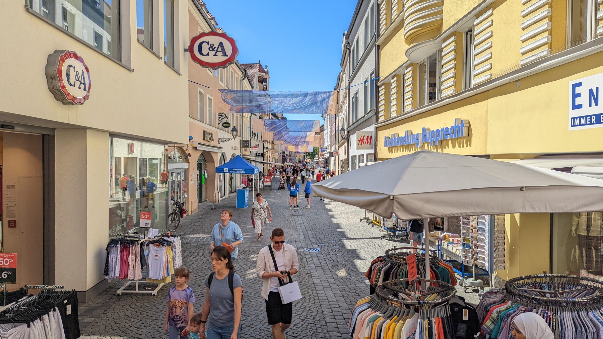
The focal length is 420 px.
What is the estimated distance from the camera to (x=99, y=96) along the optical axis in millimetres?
7324

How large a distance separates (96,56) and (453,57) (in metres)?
7.87

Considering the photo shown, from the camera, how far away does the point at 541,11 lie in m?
6.59

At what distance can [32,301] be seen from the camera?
448 cm

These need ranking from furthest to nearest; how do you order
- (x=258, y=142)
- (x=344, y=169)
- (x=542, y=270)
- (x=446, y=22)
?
(x=258, y=142) > (x=344, y=169) > (x=446, y=22) > (x=542, y=270)

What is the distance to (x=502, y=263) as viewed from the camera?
25.1 ft

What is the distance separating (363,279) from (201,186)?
16.9 metres

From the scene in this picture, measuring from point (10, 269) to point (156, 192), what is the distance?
8.01 meters

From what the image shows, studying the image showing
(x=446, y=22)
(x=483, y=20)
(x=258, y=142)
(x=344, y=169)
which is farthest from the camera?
(x=258, y=142)

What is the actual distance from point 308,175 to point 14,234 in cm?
5878

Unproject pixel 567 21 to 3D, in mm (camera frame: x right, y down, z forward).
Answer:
(4068, -2271, 6371)

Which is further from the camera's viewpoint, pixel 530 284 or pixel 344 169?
pixel 344 169

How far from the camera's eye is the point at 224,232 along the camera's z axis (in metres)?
7.61

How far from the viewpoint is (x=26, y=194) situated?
723 cm

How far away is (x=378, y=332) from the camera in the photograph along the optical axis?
147 inches

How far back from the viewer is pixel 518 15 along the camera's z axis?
289 inches

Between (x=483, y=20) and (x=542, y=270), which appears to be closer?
(x=542, y=270)

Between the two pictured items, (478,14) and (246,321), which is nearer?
(246,321)

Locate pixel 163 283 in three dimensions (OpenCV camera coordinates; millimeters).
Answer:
(-2613, 2159, 7891)

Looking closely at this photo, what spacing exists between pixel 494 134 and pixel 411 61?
18.3ft

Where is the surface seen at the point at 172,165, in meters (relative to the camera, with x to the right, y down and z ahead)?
(-4.89, -0.15, 15.80)

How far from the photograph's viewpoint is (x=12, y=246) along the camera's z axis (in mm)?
7312

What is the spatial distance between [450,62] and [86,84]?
321 inches
